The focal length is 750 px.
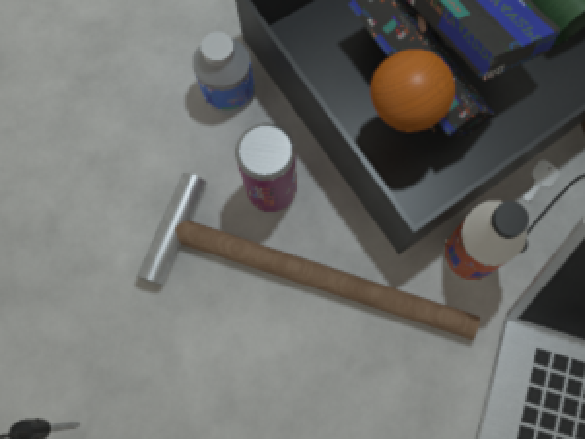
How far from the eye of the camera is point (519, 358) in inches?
29.48

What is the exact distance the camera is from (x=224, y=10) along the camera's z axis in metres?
0.85

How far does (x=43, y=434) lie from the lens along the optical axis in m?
0.56

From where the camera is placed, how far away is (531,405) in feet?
2.42
